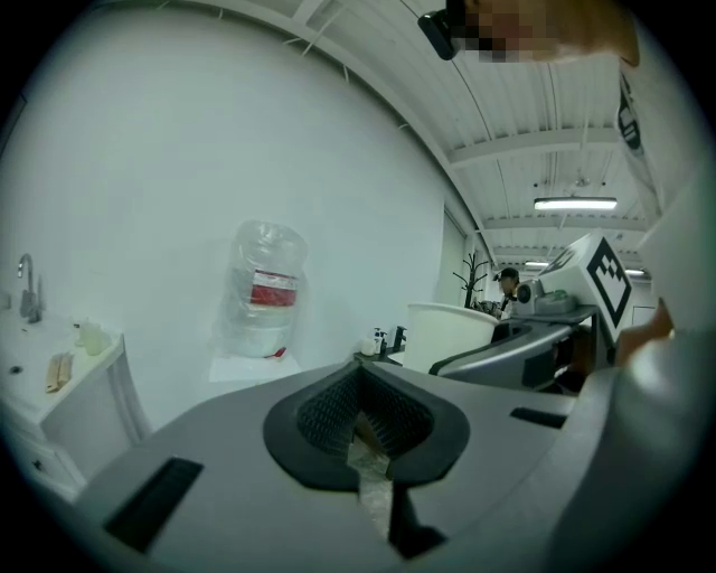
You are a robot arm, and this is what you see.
What distance is the dispenser located at [263, 297] from the camera at?
A. 0.456 m
B. 0.244 m
C. 0.852 m
A
What's the length of the vector from the dispenser located at [263, 297] to point [481, 237]?
A. 2.190 m
B. 8.655 m
C. 17.203 m
D. 4.354 m
D
What's the range from the camera to point [481, 237]?
A. 24.175 m
B. 12.466 m
C. 3.314 m
D. 6.428 m
C
